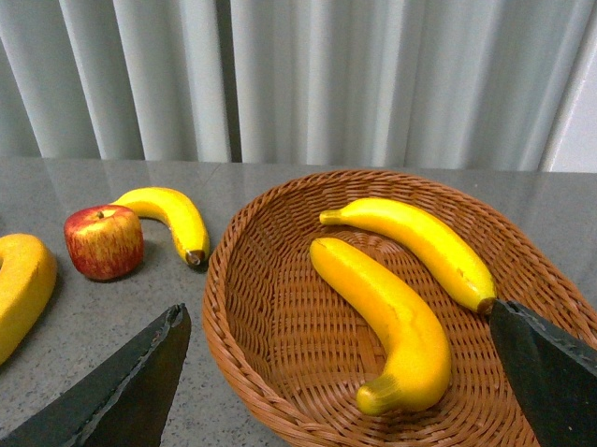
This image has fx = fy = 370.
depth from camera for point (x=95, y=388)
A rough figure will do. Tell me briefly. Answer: I'd say 69 millimeters.
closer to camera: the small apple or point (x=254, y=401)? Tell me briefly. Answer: Point (x=254, y=401), it seems.
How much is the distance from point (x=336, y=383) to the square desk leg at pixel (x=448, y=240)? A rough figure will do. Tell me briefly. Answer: This image doesn't seem to have a square desk leg in it.
